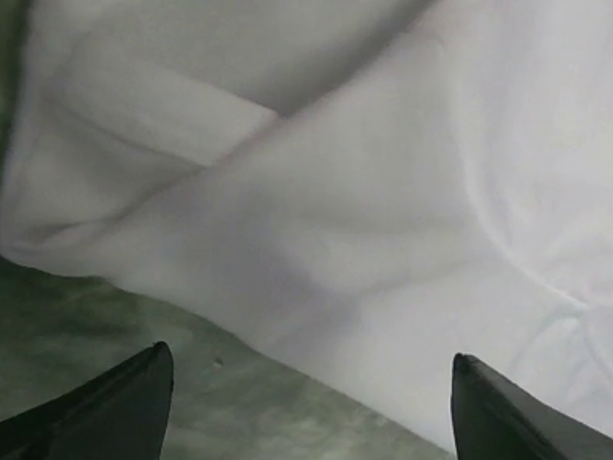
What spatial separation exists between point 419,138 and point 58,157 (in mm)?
81

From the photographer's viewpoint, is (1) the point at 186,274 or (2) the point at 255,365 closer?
(1) the point at 186,274

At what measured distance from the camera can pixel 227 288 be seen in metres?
0.14

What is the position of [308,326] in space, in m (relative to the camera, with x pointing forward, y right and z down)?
(0.179, 0.001, 0.028)

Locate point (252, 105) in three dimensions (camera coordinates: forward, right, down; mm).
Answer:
(123, -10, -24)

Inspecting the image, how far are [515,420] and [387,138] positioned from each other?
72 millimetres

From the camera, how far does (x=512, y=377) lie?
11.35 inches

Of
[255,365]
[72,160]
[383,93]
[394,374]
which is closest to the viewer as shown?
[72,160]

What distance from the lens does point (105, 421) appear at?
105 millimetres

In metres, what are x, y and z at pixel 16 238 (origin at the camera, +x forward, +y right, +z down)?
(0.110, -0.051, 0.002)

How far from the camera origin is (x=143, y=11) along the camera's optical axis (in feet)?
0.39

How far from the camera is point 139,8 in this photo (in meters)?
0.12

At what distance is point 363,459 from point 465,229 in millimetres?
117

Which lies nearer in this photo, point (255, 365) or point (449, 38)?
point (449, 38)

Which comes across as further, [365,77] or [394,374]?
[394,374]

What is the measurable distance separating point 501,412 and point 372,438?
6.08 inches

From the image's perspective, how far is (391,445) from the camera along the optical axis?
256 millimetres

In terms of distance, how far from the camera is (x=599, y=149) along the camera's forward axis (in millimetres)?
226

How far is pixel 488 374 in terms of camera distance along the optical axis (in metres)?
0.12

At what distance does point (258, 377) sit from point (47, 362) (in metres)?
0.07

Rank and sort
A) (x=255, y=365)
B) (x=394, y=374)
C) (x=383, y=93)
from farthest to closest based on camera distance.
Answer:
(x=394, y=374), (x=255, y=365), (x=383, y=93)

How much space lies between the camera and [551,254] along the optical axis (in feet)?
0.81

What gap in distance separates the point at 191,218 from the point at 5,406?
6.8 centimetres
